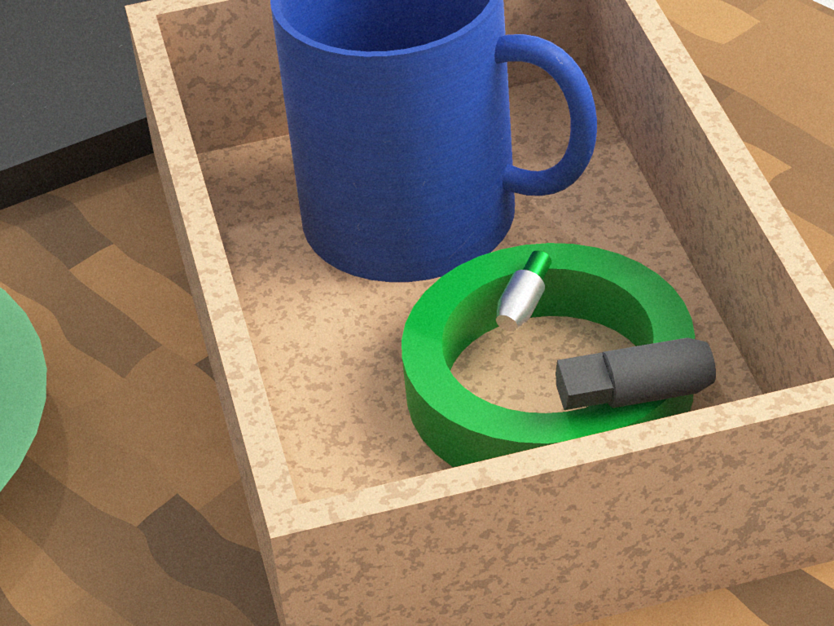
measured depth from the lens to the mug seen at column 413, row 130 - 31.0 in
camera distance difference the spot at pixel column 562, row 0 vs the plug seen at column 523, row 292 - 4.9 in
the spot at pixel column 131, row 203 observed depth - 35.0 in
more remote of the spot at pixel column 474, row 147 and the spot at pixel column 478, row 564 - The spot at pixel column 474, row 147
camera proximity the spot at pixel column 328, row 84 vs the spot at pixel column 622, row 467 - The spot at pixel column 622, row 467
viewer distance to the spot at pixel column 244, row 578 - 28.9 in
